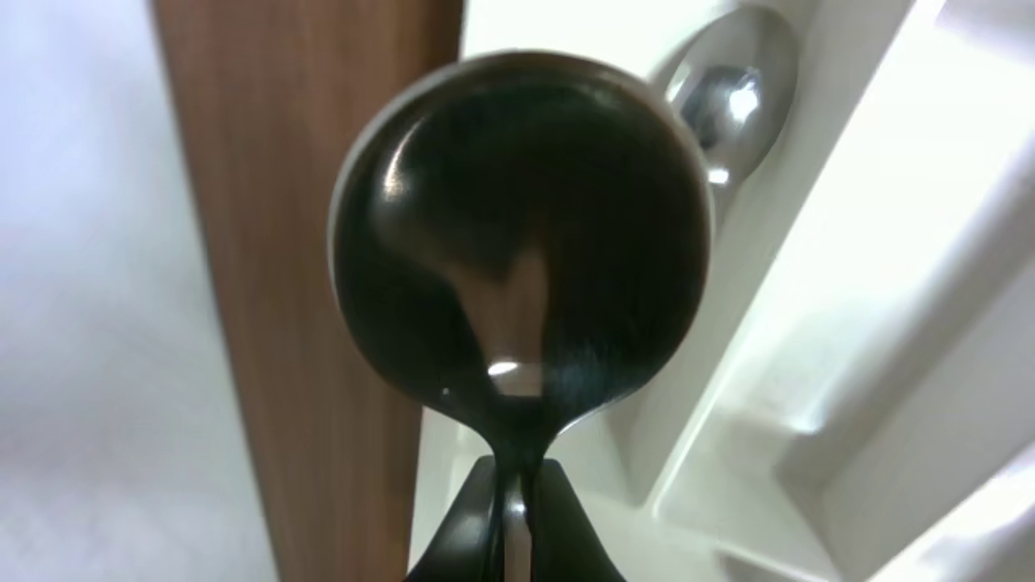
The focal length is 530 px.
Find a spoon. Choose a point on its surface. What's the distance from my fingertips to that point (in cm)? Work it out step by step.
Where the fingertips would meet: at (511, 481), depth: about 9.5 cm
Spoon: at (731, 83), depth: about 18.7 cm
Ahead = object depth - fingertip depth = 18.7 - 9.5 = 9.2 cm
Right of the fingertips: about 7.9 cm
Down from the fingertips: about -10.9 cm
Straight-line distance = sqrt(ahead^2 + right^2 + down^2) = sqrt(9.2^2 + 7.9^2 + (-10.9)^2) = 16.3 cm
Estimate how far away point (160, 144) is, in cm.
28.1
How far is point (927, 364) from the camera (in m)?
0.22
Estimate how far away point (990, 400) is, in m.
0.20
